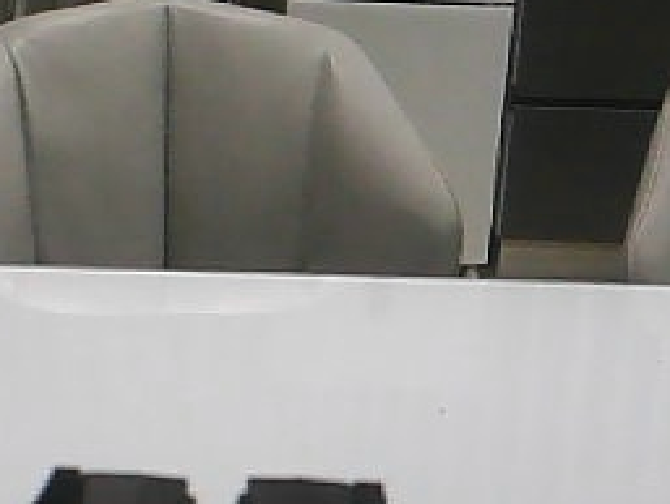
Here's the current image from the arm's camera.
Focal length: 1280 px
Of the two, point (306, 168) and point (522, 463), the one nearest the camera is point (522, 463).
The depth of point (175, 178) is 119 cm.
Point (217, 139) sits 118 cm from the camera.
